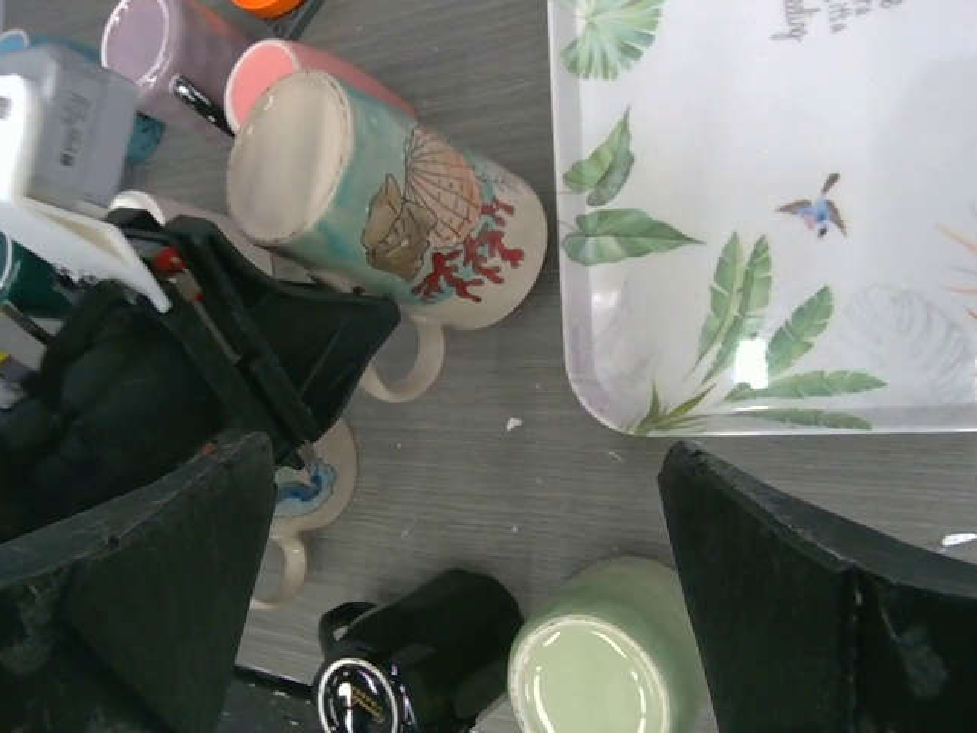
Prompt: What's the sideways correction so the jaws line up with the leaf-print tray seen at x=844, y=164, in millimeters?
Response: Right: 182 millimeters

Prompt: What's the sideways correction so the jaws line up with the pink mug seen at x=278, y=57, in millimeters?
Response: Left: 106 millimeters

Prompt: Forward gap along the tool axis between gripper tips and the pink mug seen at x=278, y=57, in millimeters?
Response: 282 millimeters

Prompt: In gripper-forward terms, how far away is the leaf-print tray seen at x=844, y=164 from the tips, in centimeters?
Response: 20.1 centimeters

